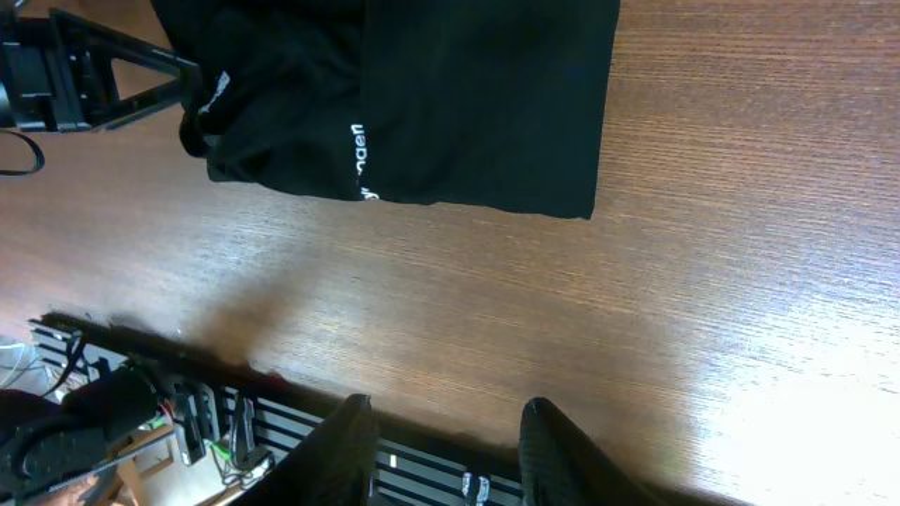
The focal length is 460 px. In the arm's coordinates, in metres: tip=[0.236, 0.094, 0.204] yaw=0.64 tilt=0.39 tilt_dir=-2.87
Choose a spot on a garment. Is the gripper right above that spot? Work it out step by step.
Garment: pixel (398, 100)
Where the gripper would land: (570, 217)
Error right in the picture ≈ -0.112 m
Error up in the picture ≈ 0.070 m
Picture right, in the arm's axes = (cos(yaw), sin(yaw)) = (cos(0.64), sin(0.64)) = (0.802, 0.597)
Picture up, in the arm's axes = (-sin(yaw), cos(yaw)) = (-0.597, 0.802)
Move = error right × picture right + error up × picture up = -0.112 × (0.802, 0.597) + 0.070 × (-0.597, 0.802) = (-0.132, -0.011) m
New position = tip + move = (0.236, 0.094) + (-0.132, -0.011) = (0.104, 0.083) m
Length of the move = √((-0.132)² + (-0.011)²) = 0.132 m
Lined up (within 0.02 m)? 0.132 ≥ 0.02, so no
